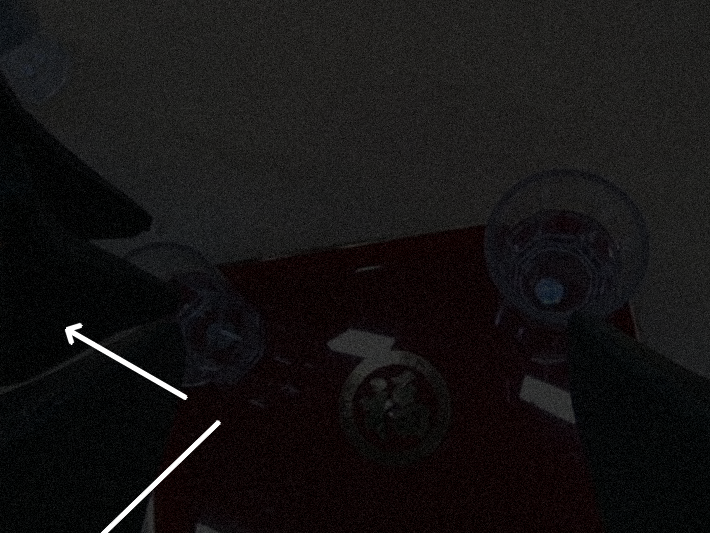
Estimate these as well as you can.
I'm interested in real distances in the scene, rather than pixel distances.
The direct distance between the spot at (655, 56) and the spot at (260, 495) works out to 305 mm.
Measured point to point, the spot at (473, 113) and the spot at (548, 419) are 165 mm apart.
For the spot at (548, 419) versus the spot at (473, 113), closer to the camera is the spot at (548, 419).
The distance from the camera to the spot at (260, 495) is 331 mm.
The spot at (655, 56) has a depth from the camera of 344 mm.
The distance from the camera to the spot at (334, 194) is 366 mm.
